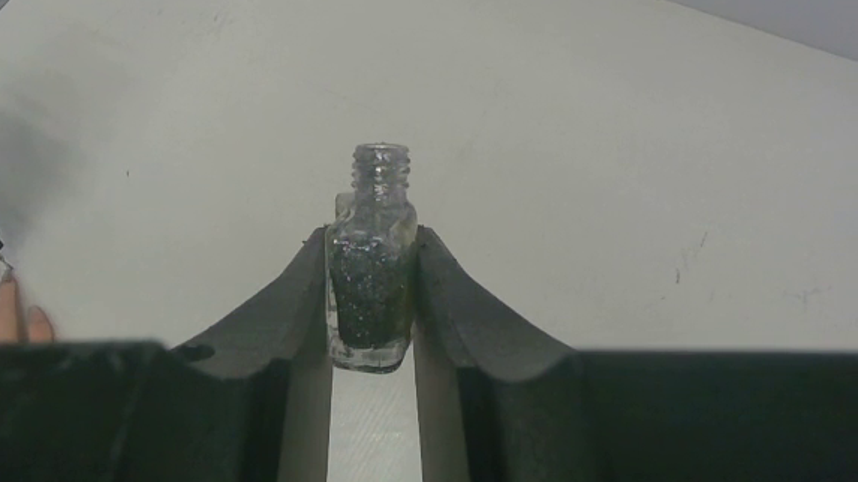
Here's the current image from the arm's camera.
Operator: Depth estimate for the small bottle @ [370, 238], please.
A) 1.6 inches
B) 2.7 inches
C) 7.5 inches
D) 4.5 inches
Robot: D) 4.5 inches
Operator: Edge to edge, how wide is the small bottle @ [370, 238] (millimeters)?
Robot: 18 millimeters.
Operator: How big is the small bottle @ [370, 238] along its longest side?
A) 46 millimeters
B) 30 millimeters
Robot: A) 46 millimeters
